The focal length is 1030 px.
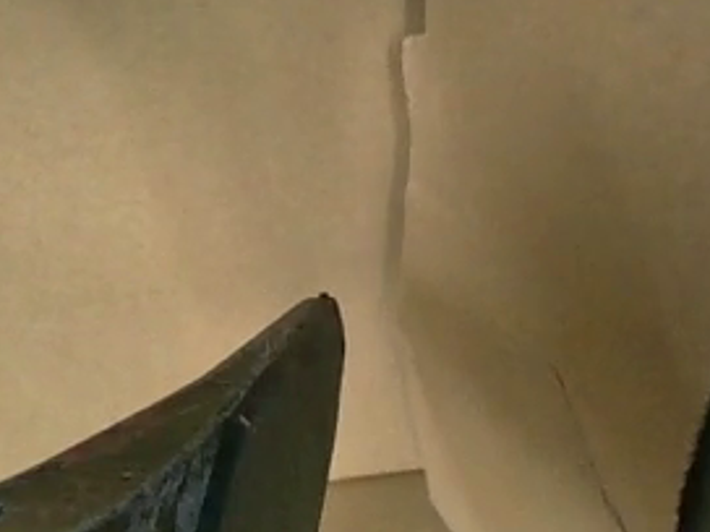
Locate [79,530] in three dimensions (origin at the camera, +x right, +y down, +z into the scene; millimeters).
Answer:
(-18, 18, 74)

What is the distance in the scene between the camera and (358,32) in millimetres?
181

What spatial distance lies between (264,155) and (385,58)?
2.8cm

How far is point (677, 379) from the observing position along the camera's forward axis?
0.381 ft

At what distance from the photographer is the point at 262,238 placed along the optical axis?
0.199 metres

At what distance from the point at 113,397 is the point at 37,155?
0.052 m

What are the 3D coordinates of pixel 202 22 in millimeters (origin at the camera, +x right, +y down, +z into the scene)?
(-26, -42, 179)

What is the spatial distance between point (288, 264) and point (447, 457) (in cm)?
4.8

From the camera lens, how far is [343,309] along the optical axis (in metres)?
0.207

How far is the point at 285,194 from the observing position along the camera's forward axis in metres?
0.195

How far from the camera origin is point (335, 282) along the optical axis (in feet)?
0.669

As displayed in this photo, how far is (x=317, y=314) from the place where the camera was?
0.463ft

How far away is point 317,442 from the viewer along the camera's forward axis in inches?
5.54

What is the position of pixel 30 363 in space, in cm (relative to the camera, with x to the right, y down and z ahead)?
(-6.0, 1.8, 20.6)

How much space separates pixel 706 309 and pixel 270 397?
0.048 metres

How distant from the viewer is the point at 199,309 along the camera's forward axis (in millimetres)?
204

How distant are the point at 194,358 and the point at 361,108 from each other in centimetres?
6.0

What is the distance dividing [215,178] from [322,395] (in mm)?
62
